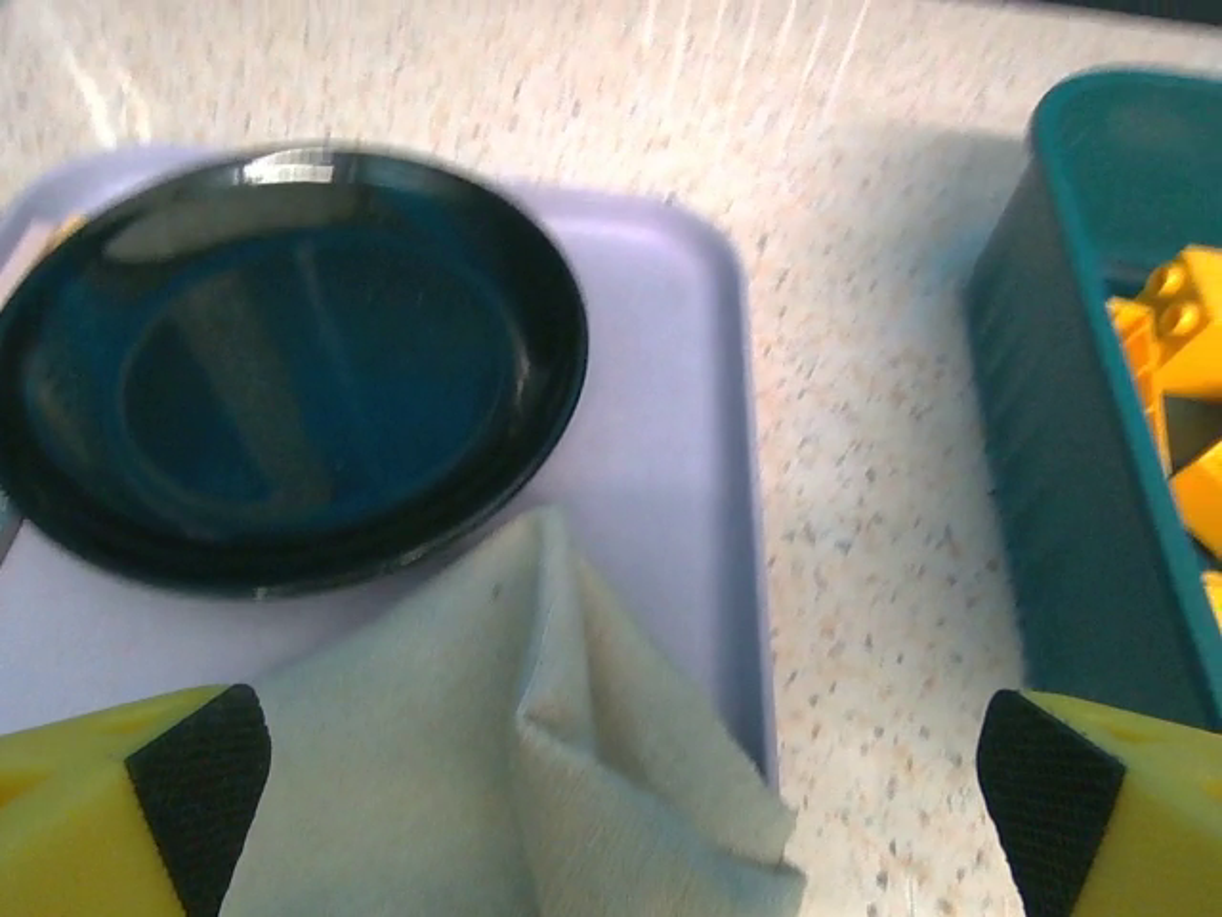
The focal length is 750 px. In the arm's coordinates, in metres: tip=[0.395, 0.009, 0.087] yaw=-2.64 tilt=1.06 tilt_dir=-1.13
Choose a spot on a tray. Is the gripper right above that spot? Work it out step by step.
Tray: pixel (669, 383)
Where the gripper would land: (600, 777)
Offset right in the image ≈ 0.021 m
Offset up in the image ≈ 0.116 m
Image right, in the arm's axes = (cos(yaw), sin(yaw)) = (cos(-2.64), sin(-2.64)) = (-0.877, -0.481)
Image up, in the arm's axes = (-sin(yaw), cos(yaw)) = (0.481, -0.877)
Move = offset right · image right + offset up · image up = 0.021 · (-0.877, -0.481) + 0.116 · (0.481, -0.877) = (0.037, -0.112) m
New position = tip + move = (0.395, 0.009) + (0.037, -0.112) = (0.432, -0.103) m
Length of the move = √(0.037² + (-0.112)²) = 0.118 m
Lined up (within 0.02 m)? 0.118 ≥ 0.02, so no
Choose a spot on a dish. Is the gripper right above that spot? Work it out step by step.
Dish: pixel (287, 383)
Where the gripper would land: (600, 777)
Offset right in the image ≈ -0.083 m
Offset up in the image ≈ 0.102 m
Image right, in the arm's axes = (cos(yaw), sin(yaw)) = (cos(-2.64), sin(-2.64)) = (-0.877, -0.481)
Image up, in the arm's axes = (-sin(yaw), cos(yaw)) = (0.481, -0.877)
Move = offset right · image right + offset up · image up = -0.083 · (-0.877, -0.481) + 0.102 · (0.481, -0.877) = (0.122, -0.050) m
New position = tip + move = (0.395, 0.009) + (0.122, -0.050) = (0.517, -0.041) m
Length of the move = √(0.122² + (-0.050)²) = 0.132 m
Lined up (within 0.02 m)? 0.132 ≥ 0.02, so no
